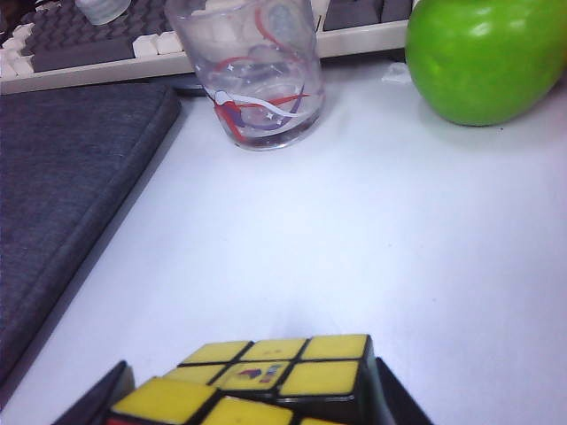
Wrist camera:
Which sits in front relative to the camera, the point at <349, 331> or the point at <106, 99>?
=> point at <349, 331>
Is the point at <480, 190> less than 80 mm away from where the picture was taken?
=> no
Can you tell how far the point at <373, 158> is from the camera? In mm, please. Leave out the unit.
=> 230
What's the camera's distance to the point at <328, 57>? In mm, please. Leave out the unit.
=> 312
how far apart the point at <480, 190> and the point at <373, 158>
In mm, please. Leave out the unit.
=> 59
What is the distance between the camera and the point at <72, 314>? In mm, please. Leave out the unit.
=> 208
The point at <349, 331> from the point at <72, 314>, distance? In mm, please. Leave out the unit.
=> 143
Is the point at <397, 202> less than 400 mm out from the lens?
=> yes
